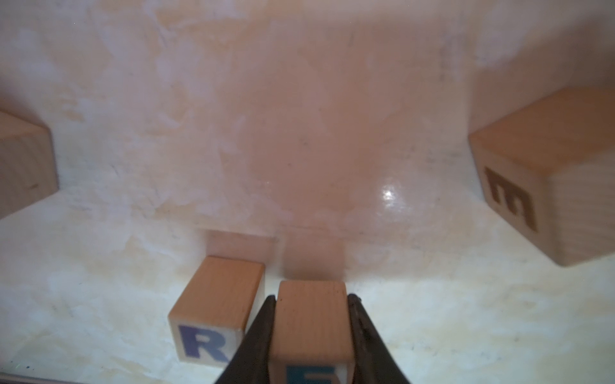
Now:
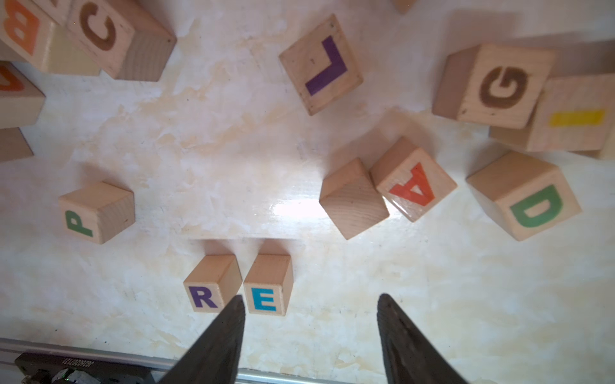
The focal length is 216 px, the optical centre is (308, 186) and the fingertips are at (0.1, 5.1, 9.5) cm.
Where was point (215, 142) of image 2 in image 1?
[244, 19]
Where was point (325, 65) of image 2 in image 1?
out of view
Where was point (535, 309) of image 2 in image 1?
out of view
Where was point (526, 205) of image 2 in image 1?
out of view
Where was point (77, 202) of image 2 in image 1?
out of view
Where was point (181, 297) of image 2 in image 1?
[153, 317]
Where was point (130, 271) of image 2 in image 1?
[58, 274]
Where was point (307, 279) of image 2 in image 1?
[375, 302]
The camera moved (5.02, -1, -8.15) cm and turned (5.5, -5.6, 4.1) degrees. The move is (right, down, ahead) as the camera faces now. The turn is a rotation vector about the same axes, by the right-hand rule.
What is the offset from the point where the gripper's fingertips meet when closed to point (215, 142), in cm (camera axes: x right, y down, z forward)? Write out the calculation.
In image 1: (244, 19)
Lens distortion: small
Corrected for the turn = (244, 19) rotated by (-5.5, 5.6, -4.1) degrees = (260, 57)
Shift in y = 57 − 142 = -85 px
Pixels from centre = 57 − 186 = -129 px
Depth = (focal length × move down − pixels from centre × move ahead) ÷ shift = (216 × (-1) − (-129) × (-8.15)) ÷ (-85) = (-216 − 1051.35) ÷ (-85) = -1267.35 ÷ (-85) = 14.9 cm
Right of the camera ≈ -6.5 cm
Down from the camera ≈ -2.8 cm
Offset = (right, down, depth) − fingertips = (-6.5, -2.8, 14.9) − (0.1, 5.1, 9.5) = (-6.6, -7.9, 5.4) cm
Between the fingers? no
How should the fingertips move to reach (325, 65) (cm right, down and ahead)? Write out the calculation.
In image 1: out of view, so can't triangulate
Depth by eye ≈ 9.9 cm
Right of the camera ≈ 0.8 cm
Down from the camera ≈ -5.2 cm
Offset = (right, down, depth) − fingertips = (0.8, -5.2, 9.9) − (0.1, 5.1, 9.5) = (0.7, -10.3, 0.4) cm
Between the fingers? no
